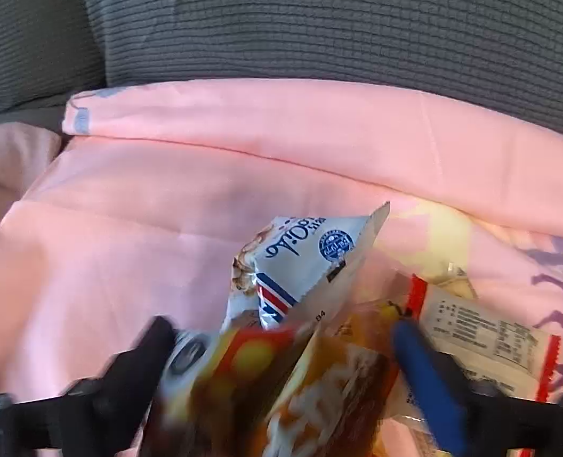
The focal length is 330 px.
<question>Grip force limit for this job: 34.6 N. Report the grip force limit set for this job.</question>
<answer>The grip force limit is 34.6 N.</answer>
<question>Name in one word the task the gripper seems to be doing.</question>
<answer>Grasping</answer>
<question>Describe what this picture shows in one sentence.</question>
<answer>A gripper's dark fingers are around some colorful snack-like packets, with more wrappers nearby on a pink cloth in front of a dark gray ribbed fabric surface.</answer>
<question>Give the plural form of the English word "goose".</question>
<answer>Geese</answer>
<question>Check whether the distance from the camera to the orange snack packet at x=320, y=407 exceeds 0.03 meters. Format: JSON</question>
<answer>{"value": true}</answer>
<question>Give me the range from the camera to pixel x=358, y=52. [meters] Roughly is fine. Format: JSON</question>
<answer>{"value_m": 0.18}</answer>
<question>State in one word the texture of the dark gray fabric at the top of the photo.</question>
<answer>Ribbed</answer>
